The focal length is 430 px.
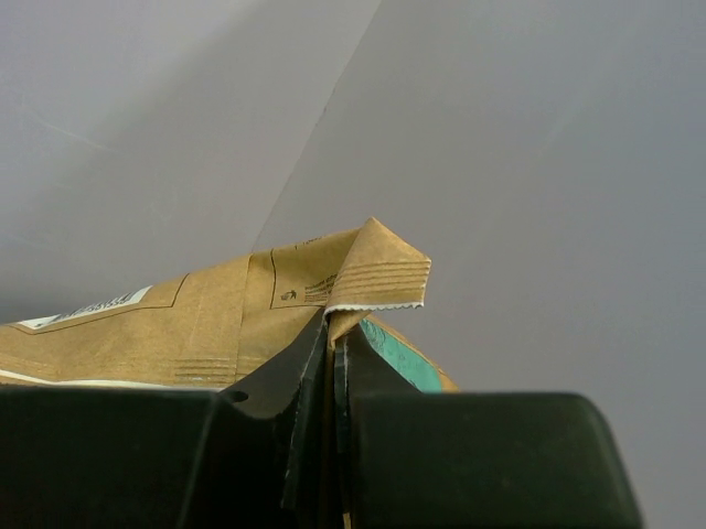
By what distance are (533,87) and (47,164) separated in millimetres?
643

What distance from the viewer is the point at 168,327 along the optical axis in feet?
0.513

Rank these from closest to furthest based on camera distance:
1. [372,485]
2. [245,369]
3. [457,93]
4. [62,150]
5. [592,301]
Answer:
[372,485]
[245,369]
[592,301]
[457,93]
[62,150]

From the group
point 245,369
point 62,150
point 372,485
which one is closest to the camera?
point 372,485

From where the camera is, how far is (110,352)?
148 millimetres

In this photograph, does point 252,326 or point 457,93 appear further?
point 457,93

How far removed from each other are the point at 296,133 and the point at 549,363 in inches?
21.72

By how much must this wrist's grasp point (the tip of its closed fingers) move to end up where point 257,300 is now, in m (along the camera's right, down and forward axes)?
(-0.031, -0.005, 0.021)

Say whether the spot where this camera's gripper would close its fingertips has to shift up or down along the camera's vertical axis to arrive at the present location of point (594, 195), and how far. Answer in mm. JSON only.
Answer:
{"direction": "up", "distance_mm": 89}

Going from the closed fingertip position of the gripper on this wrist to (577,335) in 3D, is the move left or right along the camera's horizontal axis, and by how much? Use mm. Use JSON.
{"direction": "right", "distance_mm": 217}

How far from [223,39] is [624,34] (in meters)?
0.500

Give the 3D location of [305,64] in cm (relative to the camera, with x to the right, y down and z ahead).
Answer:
(-7.7, -32.9, 68.5)

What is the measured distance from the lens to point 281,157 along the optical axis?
0.764 meters

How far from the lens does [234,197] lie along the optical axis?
76.9 cm

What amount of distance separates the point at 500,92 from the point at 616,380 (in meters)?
0.339

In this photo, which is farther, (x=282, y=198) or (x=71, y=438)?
(x=282, y=198)

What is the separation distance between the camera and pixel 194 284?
176 mm

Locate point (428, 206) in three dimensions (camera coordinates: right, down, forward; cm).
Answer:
(9.7, -8.3, 55.7)

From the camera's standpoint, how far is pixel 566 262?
1.379 ft

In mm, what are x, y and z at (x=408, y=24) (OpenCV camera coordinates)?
(82, -365, 634)

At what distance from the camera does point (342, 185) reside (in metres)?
0.687

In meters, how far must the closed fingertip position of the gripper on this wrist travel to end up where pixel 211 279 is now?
0.062

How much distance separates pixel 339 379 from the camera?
0.286ft

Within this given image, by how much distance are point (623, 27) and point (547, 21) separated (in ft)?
0.282

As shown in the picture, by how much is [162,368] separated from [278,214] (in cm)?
68.3

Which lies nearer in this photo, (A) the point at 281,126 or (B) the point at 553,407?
(B) the point at 553,407

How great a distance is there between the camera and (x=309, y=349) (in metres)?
0.103
